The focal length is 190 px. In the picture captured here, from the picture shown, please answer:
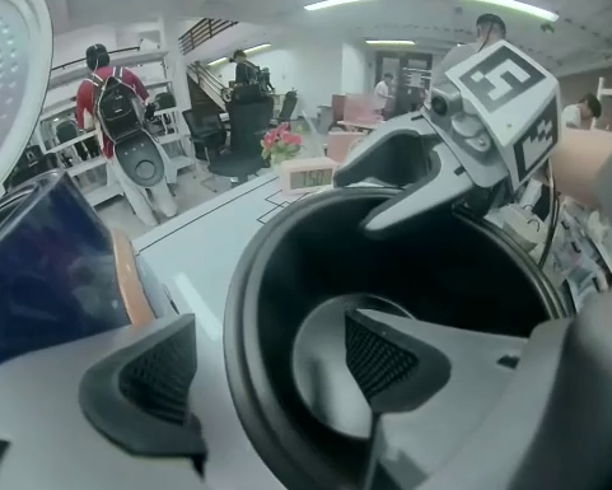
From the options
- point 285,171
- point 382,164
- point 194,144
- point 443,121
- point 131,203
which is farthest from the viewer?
point 194,144

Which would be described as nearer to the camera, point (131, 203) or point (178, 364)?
point (178, 364)

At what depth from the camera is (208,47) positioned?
11.267ft

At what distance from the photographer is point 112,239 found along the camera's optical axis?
89 millimetres

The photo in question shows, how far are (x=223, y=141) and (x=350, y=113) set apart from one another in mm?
1413

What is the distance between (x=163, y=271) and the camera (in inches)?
10.39

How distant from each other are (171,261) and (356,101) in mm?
2070

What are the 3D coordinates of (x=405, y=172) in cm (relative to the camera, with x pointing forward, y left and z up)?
(19.0, -10.8, 7.5)

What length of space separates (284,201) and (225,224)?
14.8cm

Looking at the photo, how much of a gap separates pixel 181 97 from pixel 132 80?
69.88 inches

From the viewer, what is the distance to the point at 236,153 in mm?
1776

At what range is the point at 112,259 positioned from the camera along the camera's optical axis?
0.079 m

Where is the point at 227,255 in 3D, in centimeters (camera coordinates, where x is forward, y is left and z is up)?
(30.5, 13.1, -1.9)

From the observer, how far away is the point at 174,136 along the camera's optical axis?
2.174 metres

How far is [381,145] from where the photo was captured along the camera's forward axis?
170 millimetres

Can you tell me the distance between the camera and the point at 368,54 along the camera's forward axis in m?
3.799

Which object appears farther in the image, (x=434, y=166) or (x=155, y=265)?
(x=155, y=265)

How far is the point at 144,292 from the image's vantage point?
0.090 metres

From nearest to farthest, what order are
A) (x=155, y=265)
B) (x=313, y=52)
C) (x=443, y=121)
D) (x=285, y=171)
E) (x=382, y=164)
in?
(x=443, y=121)
(x=382, y=164)
(x=155, y=265)
(x=285, y=171)
(x=313, y=52)

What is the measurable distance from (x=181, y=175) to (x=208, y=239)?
117.30 inches

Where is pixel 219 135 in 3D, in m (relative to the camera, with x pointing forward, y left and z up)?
(1.741, 0.919, 1.190)

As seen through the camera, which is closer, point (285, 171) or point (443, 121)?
point (443, 121)
